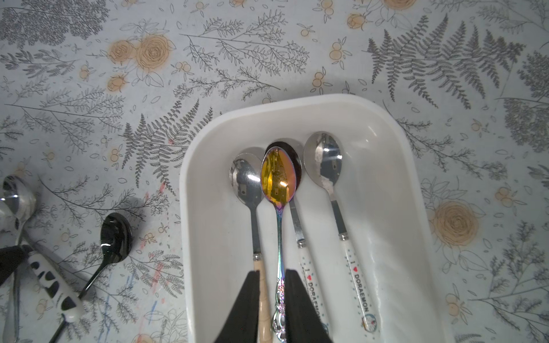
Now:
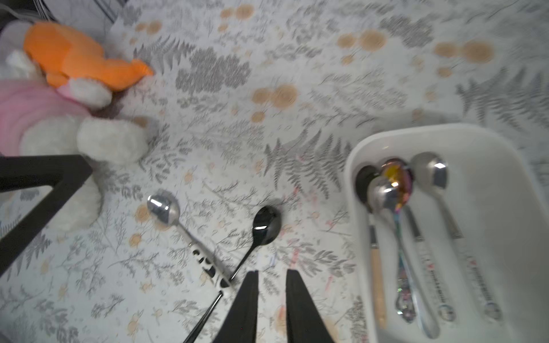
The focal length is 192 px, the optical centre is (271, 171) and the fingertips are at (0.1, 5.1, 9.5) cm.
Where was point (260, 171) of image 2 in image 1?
[116, 161]
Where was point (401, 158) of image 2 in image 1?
[290, 140]
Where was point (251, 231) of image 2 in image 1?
[101, 246]
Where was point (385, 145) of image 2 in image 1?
[258, 125]
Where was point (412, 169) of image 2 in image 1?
[300, 154]
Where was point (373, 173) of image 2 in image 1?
[246, 162]
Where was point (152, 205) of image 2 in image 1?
out of view
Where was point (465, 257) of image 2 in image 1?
[348, 263]
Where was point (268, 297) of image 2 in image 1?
[123, 326]
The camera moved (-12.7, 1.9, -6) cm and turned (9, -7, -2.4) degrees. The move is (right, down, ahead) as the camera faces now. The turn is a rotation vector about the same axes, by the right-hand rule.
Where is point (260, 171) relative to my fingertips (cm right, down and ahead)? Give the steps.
In image 1: (116, 161)
Lens distortion: small
Corrected for the turn = (116, 161) rotated by (-9, 7, 2.4) degrees = (151, 185)
Parallax in x = 151 - 260 = -109 px
Pixels from centre = 151 - 271 = -120 px
Depth = (focal length * move right - pixels from centre * move ahead) / parallax = (192 * (-12.7) - (-120) * (-6)) / (-109) = (-2438.4 - 720) / (-109) = -3158.4 / (-109) = 29.0 cm
Right of the camera: about -1.8 cm
Down from the camera: about -0.1 cm
From the fingertips = (right, down, depth) - fingertips = (-1.8, -0.1, 29.0) - (0.1, 5.1, 9.5) = (-1.9, -5.2, 19.5) cm
Would closing now pinch that exact spot? no
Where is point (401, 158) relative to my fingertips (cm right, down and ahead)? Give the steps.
In image 1: (290, 140)
Lens distortion: small
Corrected for the turn = (290, 140) rotated by (-9, 7, 2.4) degrees = (314, 171)
Parallax in x = 314 - 401 = -87 px
Pixels from centre = 314 - 271 = 43 px
Depth = (focal length * move right - pixels from centre * move ahead) / parallax = (192 * (-12.7) - 43 * (-6)) / (-87) = (-2438.4 - (-258)) / (-87) = -2180.4 / (-87) = 25.1 cm
Right of the camera = (x - centre x) * depth / focal length = (401 - 271) * 25.1 / 192 = 17.0 cm
Down from the camera = (y - centre y) * depth / focal length = (158 - 171) * 25.1 / 192 = -1.7 cm
From the fingertips = (right, down, depth) - fingertips = (17.0, -1.7, 25.1) - (0.1, 5.1, 9.5) = (16.9, -6.8, 15.6) cm
Would closing now pinch that exact spot? no
